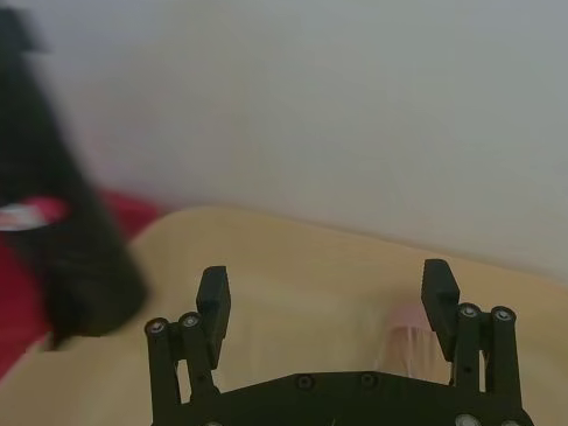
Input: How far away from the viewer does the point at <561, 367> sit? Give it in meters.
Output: Roughly 0.323 meters from the viewpoint.
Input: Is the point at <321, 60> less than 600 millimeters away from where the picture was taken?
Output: Yep.
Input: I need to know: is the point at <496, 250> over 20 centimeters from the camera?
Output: Yep.
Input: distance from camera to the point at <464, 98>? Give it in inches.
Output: Roughly 10.4 inches.
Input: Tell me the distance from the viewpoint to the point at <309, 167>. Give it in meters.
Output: About 0.345 meters.
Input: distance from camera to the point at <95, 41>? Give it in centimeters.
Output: It's 34.6 centimeters away.
